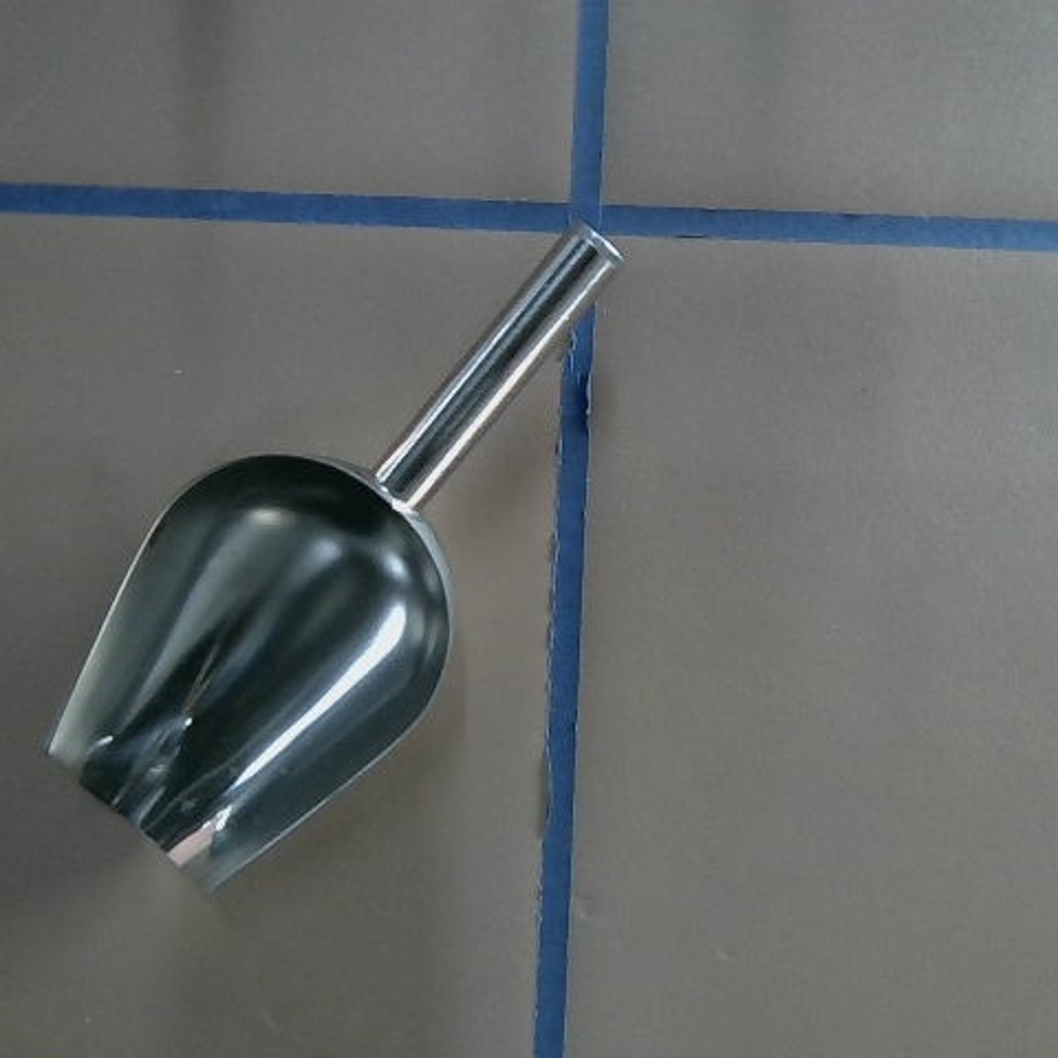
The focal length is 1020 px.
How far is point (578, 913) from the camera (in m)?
0.347
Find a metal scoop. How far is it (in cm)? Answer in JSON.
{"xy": [270, 649], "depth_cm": 31.0}
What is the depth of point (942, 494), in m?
0.347
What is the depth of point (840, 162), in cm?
34.7
